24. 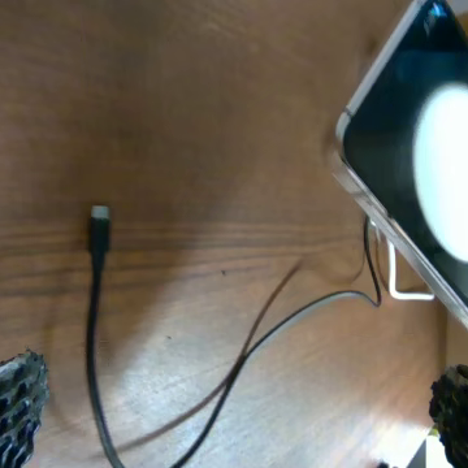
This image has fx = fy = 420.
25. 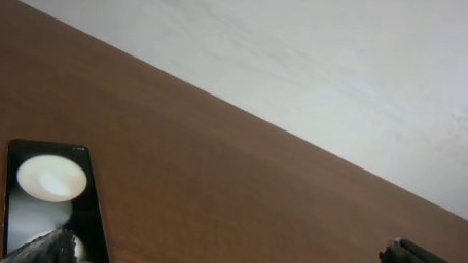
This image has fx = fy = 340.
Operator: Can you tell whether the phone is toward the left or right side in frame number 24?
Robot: right
